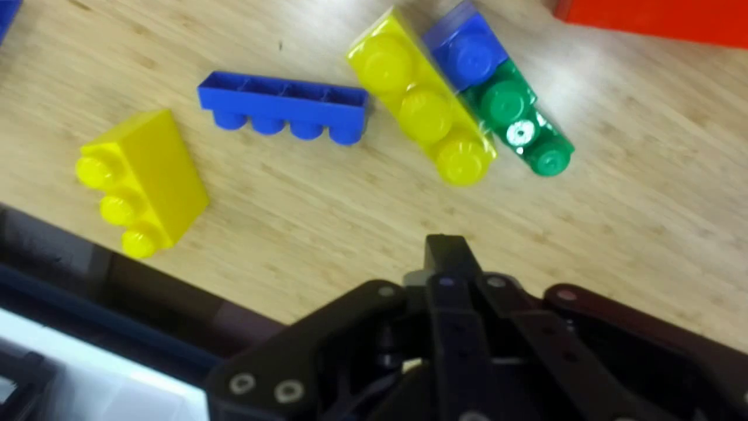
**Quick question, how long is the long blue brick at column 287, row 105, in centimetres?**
It comes to about 13.1 cm.

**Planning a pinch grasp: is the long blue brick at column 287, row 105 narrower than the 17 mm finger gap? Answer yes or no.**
No

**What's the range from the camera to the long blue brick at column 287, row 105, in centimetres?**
Its depth is about 33.5 cm.

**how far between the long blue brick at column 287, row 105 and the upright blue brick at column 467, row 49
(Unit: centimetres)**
About 16.3 cm.

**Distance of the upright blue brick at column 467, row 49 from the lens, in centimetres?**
It's about 22.1 cm away.

